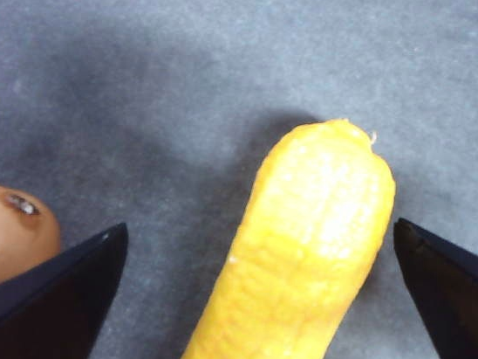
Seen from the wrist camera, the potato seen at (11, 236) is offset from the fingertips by 75mm to the left.
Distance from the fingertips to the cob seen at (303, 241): 29mm.
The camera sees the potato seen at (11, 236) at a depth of 120mm.
